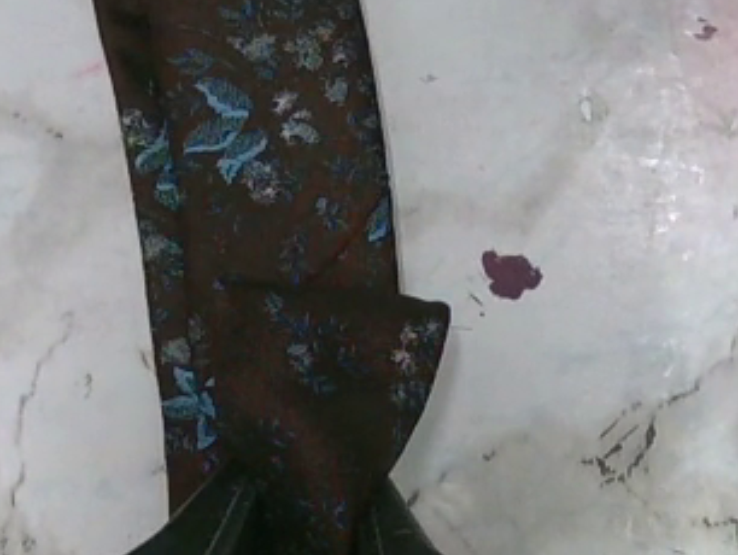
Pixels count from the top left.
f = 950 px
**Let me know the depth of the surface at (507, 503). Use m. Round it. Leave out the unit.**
0.15

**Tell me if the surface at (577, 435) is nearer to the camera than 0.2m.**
Yes

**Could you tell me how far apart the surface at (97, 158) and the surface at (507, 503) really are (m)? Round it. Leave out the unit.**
0.09

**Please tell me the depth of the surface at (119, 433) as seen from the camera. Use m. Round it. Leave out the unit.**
0.15

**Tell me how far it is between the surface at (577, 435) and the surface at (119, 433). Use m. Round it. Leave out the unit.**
0.07

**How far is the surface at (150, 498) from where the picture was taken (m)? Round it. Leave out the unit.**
0.15

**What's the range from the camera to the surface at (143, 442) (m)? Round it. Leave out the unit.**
0.15

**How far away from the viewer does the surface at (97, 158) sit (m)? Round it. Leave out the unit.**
0.16

